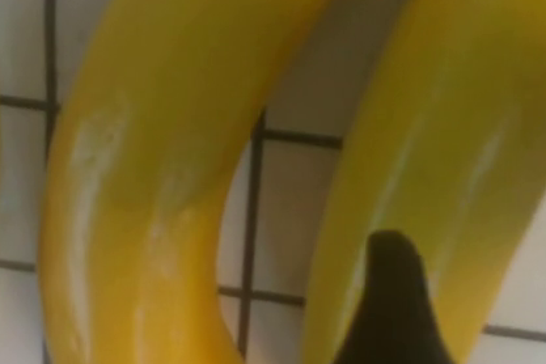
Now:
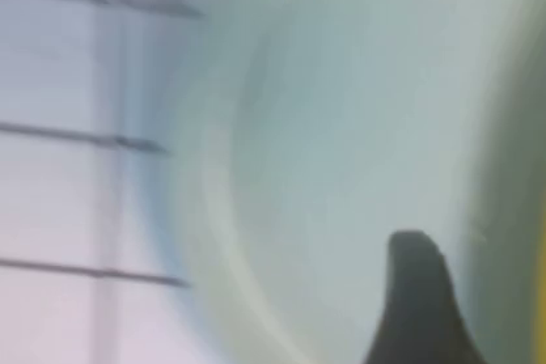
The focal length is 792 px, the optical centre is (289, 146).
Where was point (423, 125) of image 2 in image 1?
out of view
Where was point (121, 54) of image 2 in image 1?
out of view
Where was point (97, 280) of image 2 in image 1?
out of view
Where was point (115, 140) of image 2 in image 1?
out of view
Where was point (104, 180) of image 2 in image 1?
out of view
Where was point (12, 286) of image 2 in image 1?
out of view
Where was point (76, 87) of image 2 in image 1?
out of view
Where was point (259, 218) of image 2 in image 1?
out of view
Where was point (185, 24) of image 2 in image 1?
out of view
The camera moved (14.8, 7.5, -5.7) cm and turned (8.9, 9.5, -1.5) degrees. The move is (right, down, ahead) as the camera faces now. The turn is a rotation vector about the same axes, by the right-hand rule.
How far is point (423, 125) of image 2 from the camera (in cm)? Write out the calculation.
Same point in image 1: out of view, so can't triangulate
Depth by eye: about 23.9 cm
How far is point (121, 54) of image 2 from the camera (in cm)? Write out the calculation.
Same point in image 1: out of view, so can't triangulate
Depth by eye: about 24.1 cm
